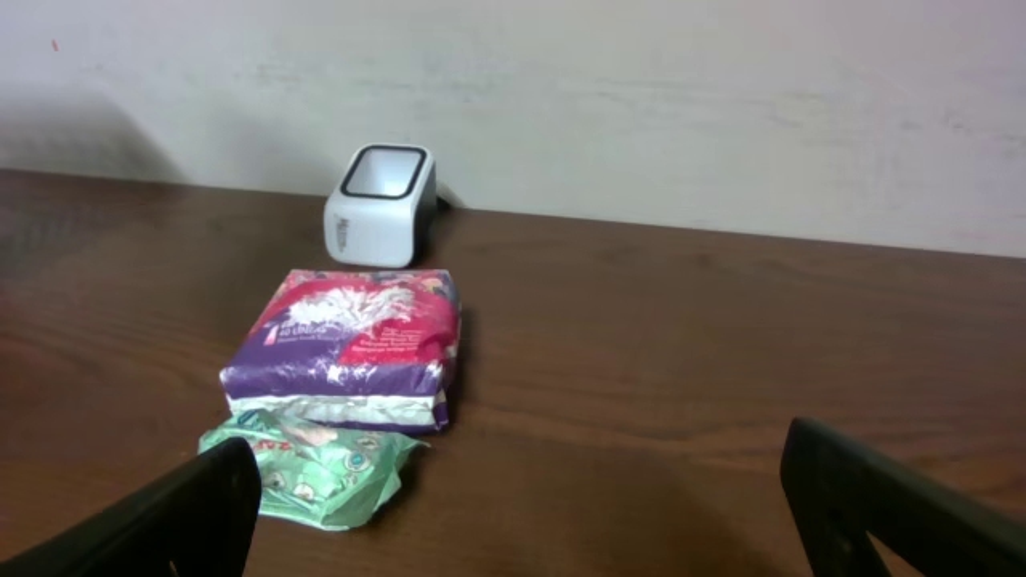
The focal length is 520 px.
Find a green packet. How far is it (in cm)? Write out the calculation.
Location: (329, 467)
Endpoints: (298, 522), (315, 424)
Span in pixels = √((315 - 298)² + (522 - 424)²) = 99 px
Physical span ≈ 4.8 cm
Distance from the camera = focal length · physical span / span in pixels = 520 · 4.8 / 99 = 25.2 cm
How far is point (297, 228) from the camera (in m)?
0.583
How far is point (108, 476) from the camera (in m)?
0.292
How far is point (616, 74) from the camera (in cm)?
53.6
